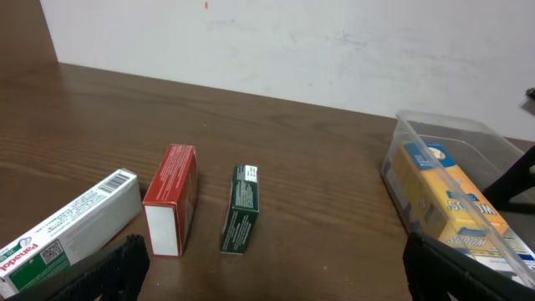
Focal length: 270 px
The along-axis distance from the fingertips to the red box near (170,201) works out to 4.3 inches.
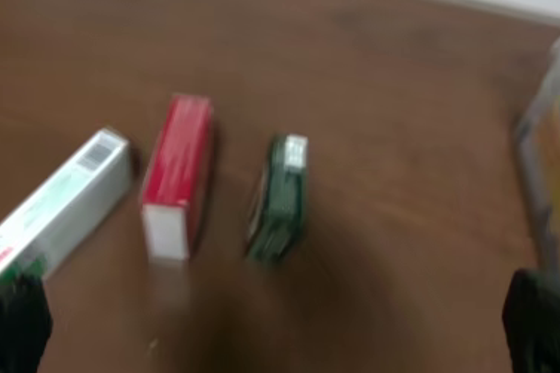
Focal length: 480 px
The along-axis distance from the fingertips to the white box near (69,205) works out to 6.9 inches.
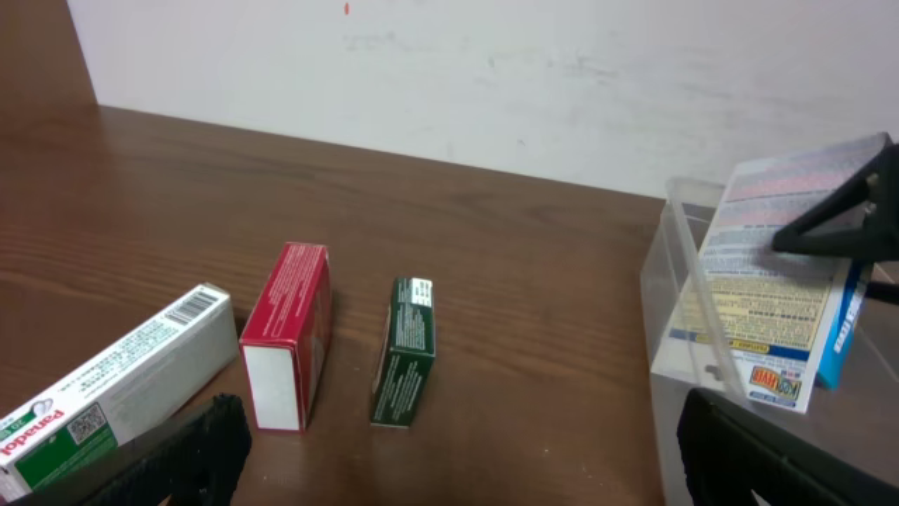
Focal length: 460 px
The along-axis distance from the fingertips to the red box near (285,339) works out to 4.4 inches.
